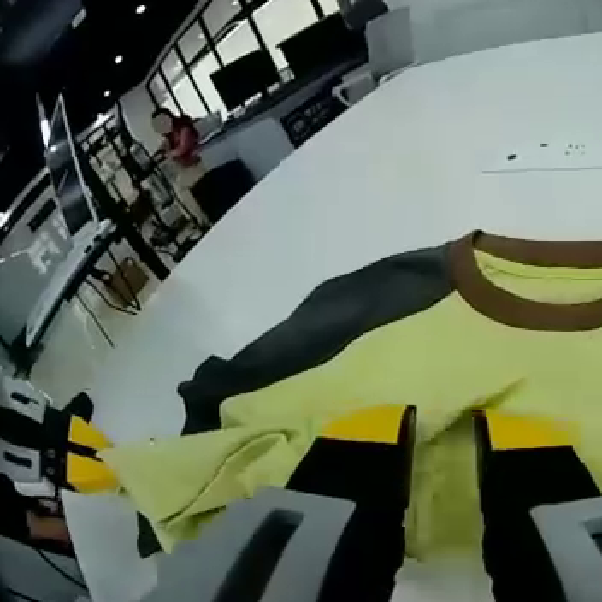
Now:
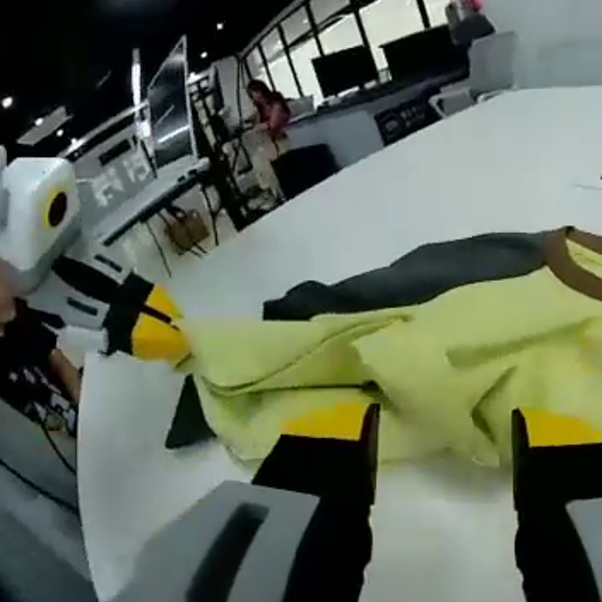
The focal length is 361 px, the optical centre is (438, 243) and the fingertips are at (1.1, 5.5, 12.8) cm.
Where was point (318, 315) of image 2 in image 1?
[227, 400]
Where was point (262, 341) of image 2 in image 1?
[180, 460]
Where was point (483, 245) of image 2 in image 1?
[382, 273]
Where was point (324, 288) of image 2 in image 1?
[225, 364]
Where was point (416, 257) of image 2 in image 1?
[313, 303]
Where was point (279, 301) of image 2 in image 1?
[190, 386]
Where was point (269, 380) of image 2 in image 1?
[197, 502]
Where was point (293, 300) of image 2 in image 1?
[200, 386]
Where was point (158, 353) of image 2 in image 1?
[96, 487]
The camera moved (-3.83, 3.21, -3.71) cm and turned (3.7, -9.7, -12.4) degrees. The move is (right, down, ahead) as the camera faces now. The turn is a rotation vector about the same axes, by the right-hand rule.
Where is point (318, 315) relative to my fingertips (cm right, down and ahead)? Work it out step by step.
Match in image 1: (227, 400)
Lens distortion: too large to triangulate
Estimated depth ≈ 23.3 cm
Right of the camera ≈ -8.2 cm
Down from the camera ≈ 4.9 cm
From the fingertips = (right, down, depth) − fingertips = (-8.2, 4.9, 23.3) − (1.1, 5.5, 12.8) = (-9.3, -0.6, 10.5) cm
If I closed now, would that point be between the fingertips? no
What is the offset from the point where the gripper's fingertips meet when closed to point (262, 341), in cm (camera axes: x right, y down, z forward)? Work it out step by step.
Match in image 1: (180, 460)
Lens distortion: too large to triangulate
Estimated depth ≈ 18.3 cm
Right of the camera ≈ -10.1 cm
Down from the camera ≈ 5.6 cm
From the fingertips = (right, down, depth) − fingertips = (-10.1, 5.6, 18.3) − (1.1, 5.5, 12.8) = (-11.2, 0.1, 5.5) cm
If I closed now, would that point be between the fingertips? no
